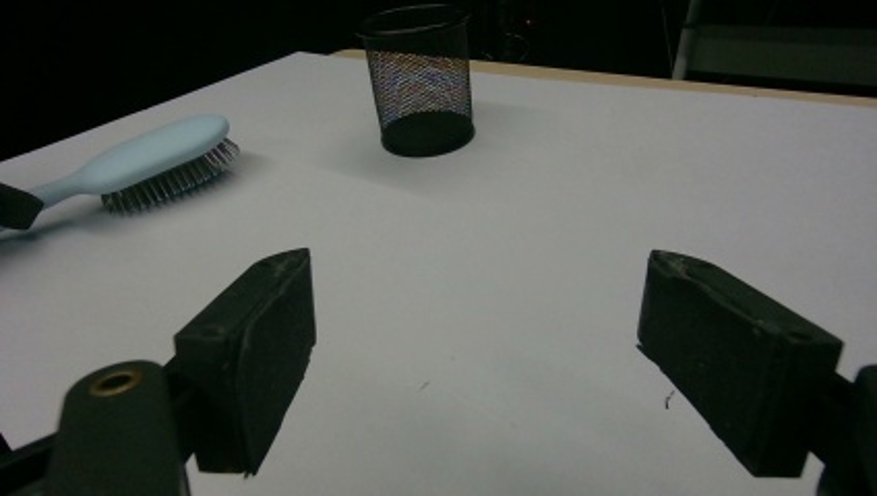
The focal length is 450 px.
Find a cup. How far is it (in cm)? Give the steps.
Location: (418, 79)
Opposite edges: (371, 82), (470, 78)
Apparent size = sqrt((470 - 371)^2 + (82 - 78)^2) = 99 px
Physical size ≈ 7.8 cm
Distance from the camera = focal length * physical size / apparent size = 450 * 7.8 / 99 = 35.5 cm
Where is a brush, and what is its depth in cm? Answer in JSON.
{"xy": [156, 156], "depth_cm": 33.8}
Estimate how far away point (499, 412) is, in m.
0.185
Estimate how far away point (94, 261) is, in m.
0.301
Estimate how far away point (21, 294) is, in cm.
28.1
